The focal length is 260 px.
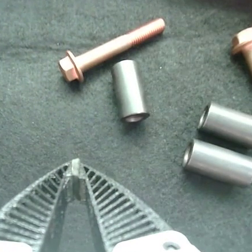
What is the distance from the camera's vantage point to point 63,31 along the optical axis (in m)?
0.174

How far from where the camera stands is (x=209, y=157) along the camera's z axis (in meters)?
0.150

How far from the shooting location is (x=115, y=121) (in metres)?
0.167

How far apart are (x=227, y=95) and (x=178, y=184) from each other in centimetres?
6.6

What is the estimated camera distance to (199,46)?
0.599 ft

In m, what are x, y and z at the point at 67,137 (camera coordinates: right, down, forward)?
(-0.037, 0.007, 0.161)

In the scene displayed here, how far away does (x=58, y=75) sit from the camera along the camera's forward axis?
16.8cm

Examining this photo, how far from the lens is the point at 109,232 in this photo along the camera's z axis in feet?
0.280

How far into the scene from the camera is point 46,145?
15.9 cm

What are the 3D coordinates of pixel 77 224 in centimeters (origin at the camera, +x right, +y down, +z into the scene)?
(-2.8, 5.7, 15.0)

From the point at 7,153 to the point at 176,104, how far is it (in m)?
0.112

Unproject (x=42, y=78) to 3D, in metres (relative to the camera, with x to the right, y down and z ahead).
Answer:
(-0.055, -0.031, 0.166)

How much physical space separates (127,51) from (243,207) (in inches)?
4.72

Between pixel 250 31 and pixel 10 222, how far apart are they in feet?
0.574

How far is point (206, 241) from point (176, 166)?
45mm

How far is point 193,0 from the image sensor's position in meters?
0.187

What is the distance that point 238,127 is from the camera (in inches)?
6.15

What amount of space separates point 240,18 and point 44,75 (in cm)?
14.0
